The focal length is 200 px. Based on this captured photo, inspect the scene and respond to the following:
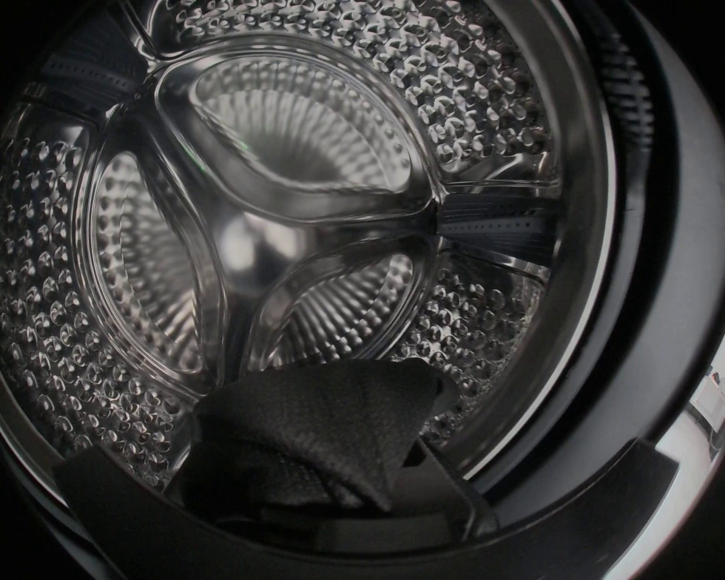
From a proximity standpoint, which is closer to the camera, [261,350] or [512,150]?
[512,150]

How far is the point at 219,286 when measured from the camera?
17.8 centimetres

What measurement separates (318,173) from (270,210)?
0.066 meters

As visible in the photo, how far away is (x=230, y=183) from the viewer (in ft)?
0.498

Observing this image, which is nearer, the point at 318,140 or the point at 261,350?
the point at 318,140

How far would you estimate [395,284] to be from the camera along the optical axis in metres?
0.312

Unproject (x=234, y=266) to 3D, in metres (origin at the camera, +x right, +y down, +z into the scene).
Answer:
(-0.130, -0.024, 0.177)

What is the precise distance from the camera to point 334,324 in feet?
0.954

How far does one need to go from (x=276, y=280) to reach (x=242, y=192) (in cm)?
9.7

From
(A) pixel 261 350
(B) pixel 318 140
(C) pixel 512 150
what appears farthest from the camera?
(A) pixel 261 350

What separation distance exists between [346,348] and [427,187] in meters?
0.283

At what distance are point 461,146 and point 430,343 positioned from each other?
26.5 centimetres

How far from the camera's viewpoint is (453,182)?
0.231 meters

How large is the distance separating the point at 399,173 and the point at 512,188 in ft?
0.480

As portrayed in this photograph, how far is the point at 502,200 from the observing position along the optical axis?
163mm

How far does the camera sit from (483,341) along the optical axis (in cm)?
21.4

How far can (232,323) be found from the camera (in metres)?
0.201

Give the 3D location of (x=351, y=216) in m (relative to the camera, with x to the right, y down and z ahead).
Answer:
(-0.012, -0.084, 0.217)

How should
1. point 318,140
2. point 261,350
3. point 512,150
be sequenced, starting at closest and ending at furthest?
1. point 512,150
2. point 318,140
3. point 261,350

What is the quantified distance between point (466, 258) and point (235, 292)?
0.290 m

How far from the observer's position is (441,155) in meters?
0.214

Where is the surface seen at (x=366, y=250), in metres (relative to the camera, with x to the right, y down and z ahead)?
(0.005, -0.050, 0.246)
